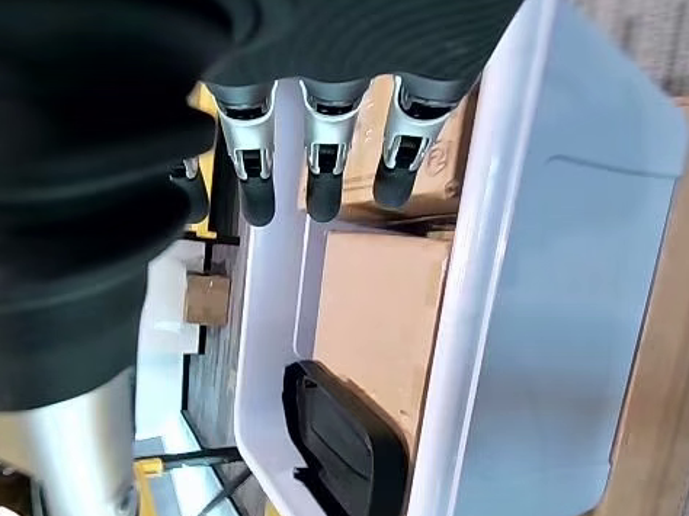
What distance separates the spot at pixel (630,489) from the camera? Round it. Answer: 46 centimetres
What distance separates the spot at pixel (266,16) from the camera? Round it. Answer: 6 centimetres
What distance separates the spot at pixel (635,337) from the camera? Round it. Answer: 41 centimetres
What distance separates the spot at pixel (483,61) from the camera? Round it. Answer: 9 centimetres
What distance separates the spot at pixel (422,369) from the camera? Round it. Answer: 39 centimetres
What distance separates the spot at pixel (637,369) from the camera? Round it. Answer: 42 centimetres
